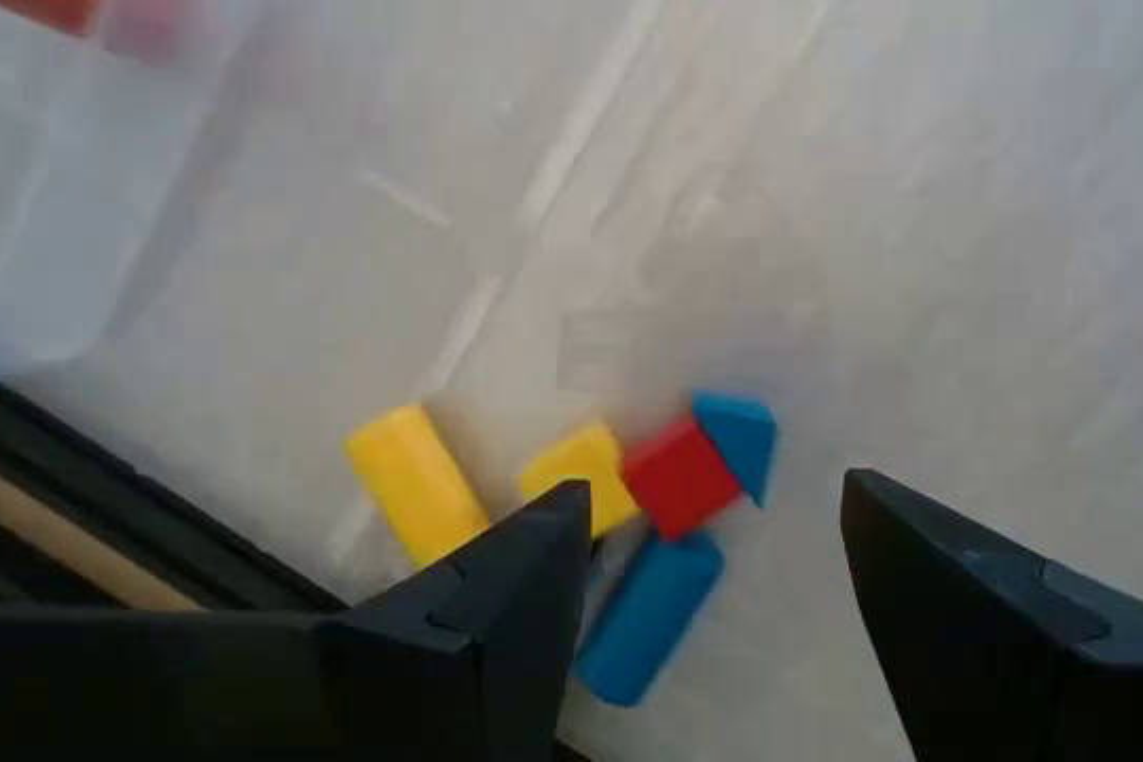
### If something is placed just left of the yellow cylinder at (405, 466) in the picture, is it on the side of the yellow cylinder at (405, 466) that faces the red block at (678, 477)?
no

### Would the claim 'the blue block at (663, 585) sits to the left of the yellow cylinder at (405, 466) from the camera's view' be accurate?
no

